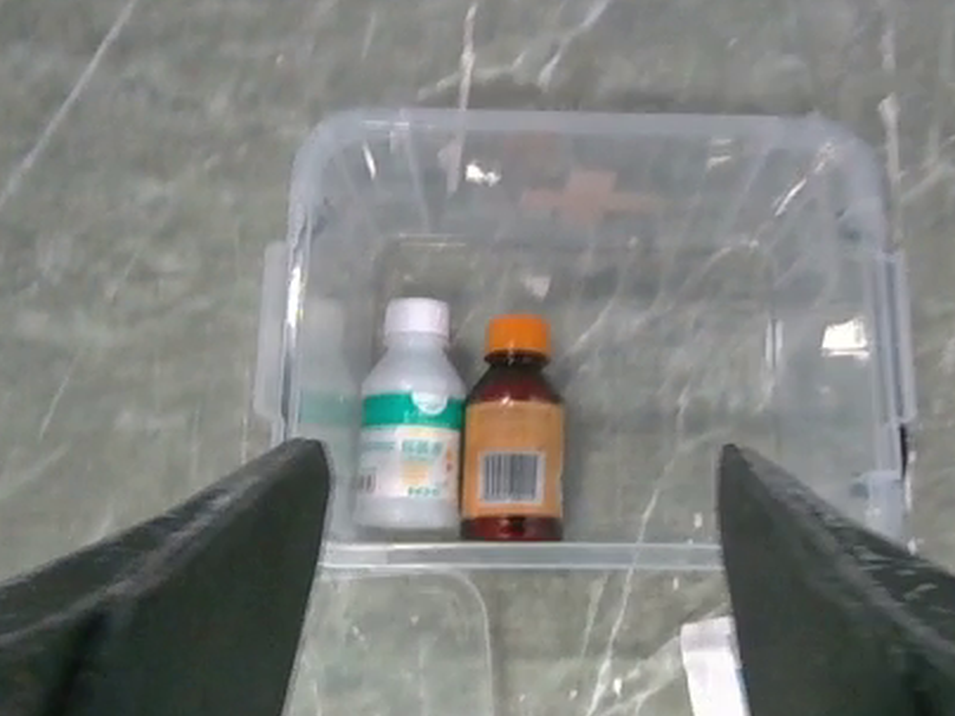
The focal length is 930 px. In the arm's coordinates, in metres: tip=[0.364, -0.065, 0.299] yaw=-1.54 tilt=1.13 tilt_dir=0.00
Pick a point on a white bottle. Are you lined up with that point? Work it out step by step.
White bottle: pixel (410, 393)
Spot straight below the gripper: (539, 535)
Gap right in the image ≈ -0.054 m
Gap up in the image ≈ 0.064 m
Image right, in the arm's axes = (cos(yaw), sin(yaw)) = (cos(-1.54), sin(-1.54)) = (0.031, -1.000)
Image up, in the arm's axes = (-sin(yaw), cos(yaw)) = (1.000, 0.031)
Move = gap right × image right + gap up × image up = -0.054 × (0.031, -1.000) + 0.064 × (1.000, 0.031) = (0.062, 0.056) m
New position = tip + move = (0.364, -0.065) + (0.062, 0.056) = (0.426, -0.009) m
Distance to move = √(0.062² + 0.056²) = 0.084 m
Lined up (within 0.02 m)? 0.084 ≥ 0.02, so no
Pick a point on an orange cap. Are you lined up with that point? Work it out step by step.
Orange cap: pixel (509, 334)
Spot straight below the gripper: (539, 535)
Gap right in the image ≈ -0.013 m
Gap up in the image ≈ 0.092 m
Image right, in the arm's axes = (cos(yaw), sin(yaw)) = (cos(-1.54), sin(-1.54)) = (0.031, -1.000)
Image up, in the arm's axes = (-sin(yaw), cos(yaw)) = (1.000, 0.031)
Move = gap right × image right + gap up × image up = -0.013 × (0.031, -1.000) + 0.092 × (1.000, 0.031) = (0.092, 0.016) m
New position = tip + move = (0.364, -0.065) + (0.092, 0.016) = (0.456, -0.049) m
Distance to move = √(0.092² + 0.016²) = 0.093 m
Lined up (within 0.02 m)? 0.093 ≥ 0.02, so no
